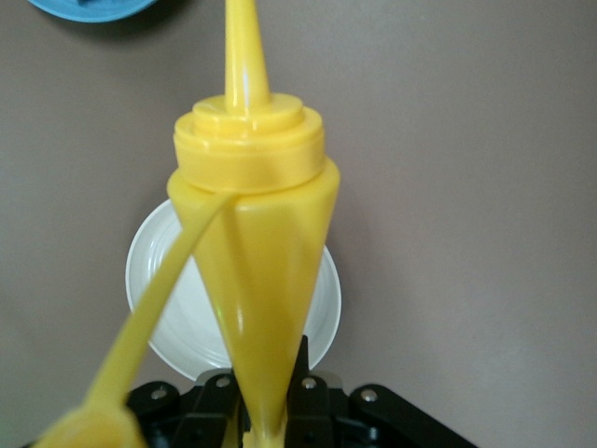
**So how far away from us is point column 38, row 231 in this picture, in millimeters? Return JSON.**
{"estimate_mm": 368}

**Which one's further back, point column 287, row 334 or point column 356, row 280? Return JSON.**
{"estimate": "point column 356, row 280"}

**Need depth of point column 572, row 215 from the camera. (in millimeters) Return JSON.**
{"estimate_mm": 287}

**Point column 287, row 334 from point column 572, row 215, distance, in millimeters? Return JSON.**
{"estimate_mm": 290}

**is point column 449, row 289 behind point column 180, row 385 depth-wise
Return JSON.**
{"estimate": false}

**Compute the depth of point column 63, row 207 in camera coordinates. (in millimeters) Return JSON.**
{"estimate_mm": 357}

